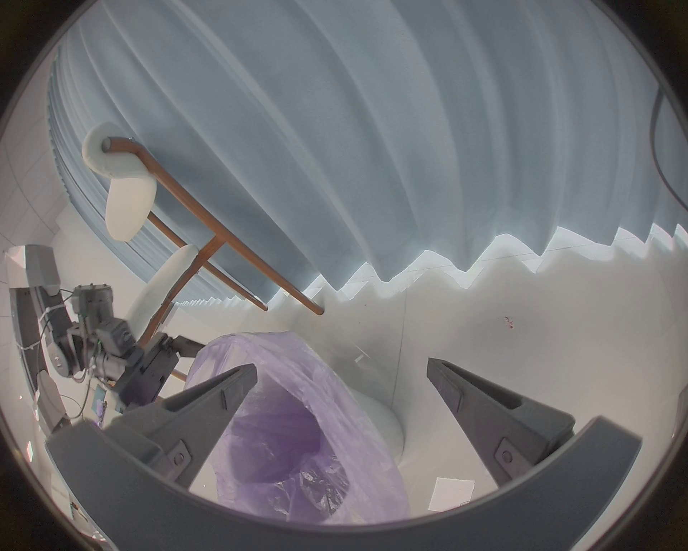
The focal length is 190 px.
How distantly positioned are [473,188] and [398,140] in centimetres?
17.0

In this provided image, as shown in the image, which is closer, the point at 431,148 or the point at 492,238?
the point at 431,148

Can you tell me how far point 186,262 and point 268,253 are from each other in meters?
0.28

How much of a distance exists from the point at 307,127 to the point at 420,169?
218 millimetres

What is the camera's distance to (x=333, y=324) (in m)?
0.56

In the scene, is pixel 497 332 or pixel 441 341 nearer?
pixel 497 332

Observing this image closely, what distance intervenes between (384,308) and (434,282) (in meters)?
0.15

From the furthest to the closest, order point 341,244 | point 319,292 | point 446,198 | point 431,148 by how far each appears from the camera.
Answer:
point 319,292 > point 341,244 > point 446,198 > point 431,148

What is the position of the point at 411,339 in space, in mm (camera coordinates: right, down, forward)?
(161, 150, 412)

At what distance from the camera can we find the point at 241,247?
0.43 m

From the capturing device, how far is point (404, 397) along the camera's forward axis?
33.6cm

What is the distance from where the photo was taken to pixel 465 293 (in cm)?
39.3

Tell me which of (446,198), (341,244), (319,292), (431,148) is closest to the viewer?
(431,148)

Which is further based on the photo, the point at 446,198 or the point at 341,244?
the point at 341,244

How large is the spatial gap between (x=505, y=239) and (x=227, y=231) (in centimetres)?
72.9

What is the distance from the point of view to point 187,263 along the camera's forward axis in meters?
0.33

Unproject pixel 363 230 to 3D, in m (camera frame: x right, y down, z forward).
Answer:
(0.045, -0.102, 0.411)

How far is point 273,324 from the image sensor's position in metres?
0.72

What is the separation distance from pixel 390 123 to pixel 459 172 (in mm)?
149

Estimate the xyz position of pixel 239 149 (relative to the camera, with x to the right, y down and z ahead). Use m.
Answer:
(-0.228, -0.275, 0.322)

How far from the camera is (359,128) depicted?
27.4 centimetres

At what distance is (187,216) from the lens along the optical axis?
1.656 ft

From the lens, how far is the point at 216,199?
46.2cm
